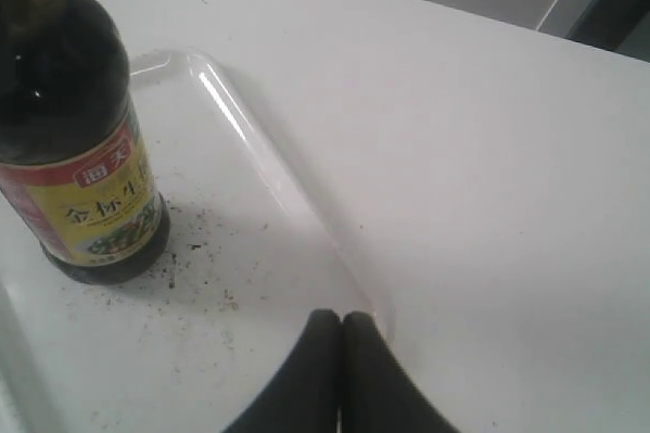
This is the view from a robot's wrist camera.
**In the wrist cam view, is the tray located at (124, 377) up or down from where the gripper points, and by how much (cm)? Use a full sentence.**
The gripper's vertical error to the tray located at (124, 377), expressed in its own frame, is 10.9 centimeters down.

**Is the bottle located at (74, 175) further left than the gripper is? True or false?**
true

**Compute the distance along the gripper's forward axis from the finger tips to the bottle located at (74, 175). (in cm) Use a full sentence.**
In the pointing direction, the distance still to close between the jaws and the bottle located at (74, 175) is 9.3 centimeters.

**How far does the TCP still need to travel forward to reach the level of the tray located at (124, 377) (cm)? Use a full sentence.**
The forward distance from the fingertips along the gripper's axis to the tray located at (124, 377) is 13.7 centimeters.

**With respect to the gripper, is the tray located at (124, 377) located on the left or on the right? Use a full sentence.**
From the hand's current position, the tray located at (124, 377) is to the left.

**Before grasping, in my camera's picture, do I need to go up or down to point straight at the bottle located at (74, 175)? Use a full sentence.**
To aim directly at the bottle located at (74, 175), the end effector must shift, in its own camera frame, up.

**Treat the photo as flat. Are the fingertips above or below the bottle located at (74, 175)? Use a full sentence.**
The fingertips appear below the bottle located at (74, 175) in the photo.

